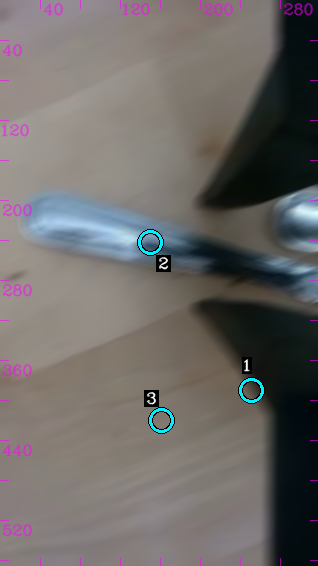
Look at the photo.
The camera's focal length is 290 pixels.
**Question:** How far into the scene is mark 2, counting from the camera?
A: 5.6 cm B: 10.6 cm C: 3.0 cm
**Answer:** B: 10.6 cm

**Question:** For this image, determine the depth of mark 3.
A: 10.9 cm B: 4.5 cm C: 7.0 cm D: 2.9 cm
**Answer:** A: 10.9 cm

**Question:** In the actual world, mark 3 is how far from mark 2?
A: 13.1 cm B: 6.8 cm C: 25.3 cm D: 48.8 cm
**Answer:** B: 6.8 cm

